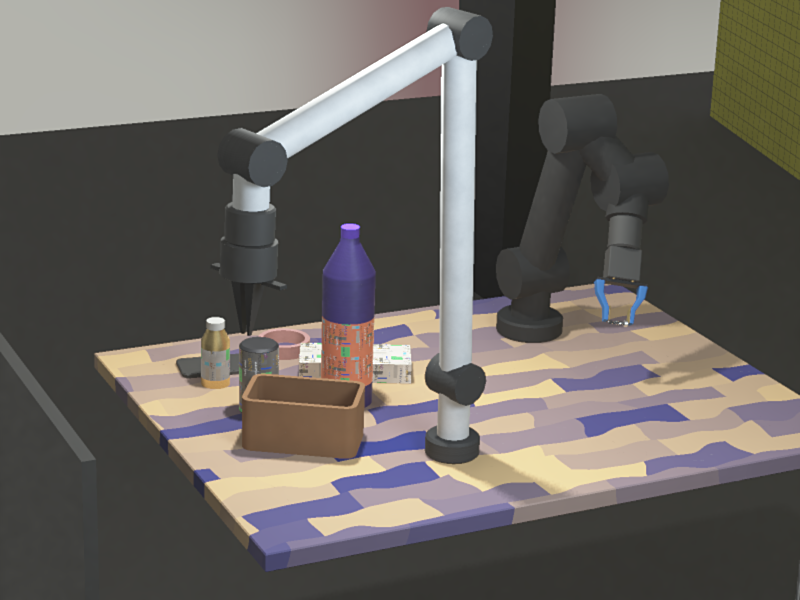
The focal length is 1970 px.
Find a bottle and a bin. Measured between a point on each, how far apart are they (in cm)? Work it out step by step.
Bottle: pixel (348, 313), depth ~ 326.0 cm
Bin: pixel (303, 416), depth ~ 312.7 cm
Gap in the image plane ~ 17.6 cm
Depth gap = 326.0 - 312.7 = 13.3 cm
Total distance = sqrt(gap in the image plane**2 + depth gap**2) = sqrt(17.6**2 + 13.3**2) = 22.1 cm
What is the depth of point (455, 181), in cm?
297.8
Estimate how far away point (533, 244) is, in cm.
357.3
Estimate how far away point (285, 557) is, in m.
2.849
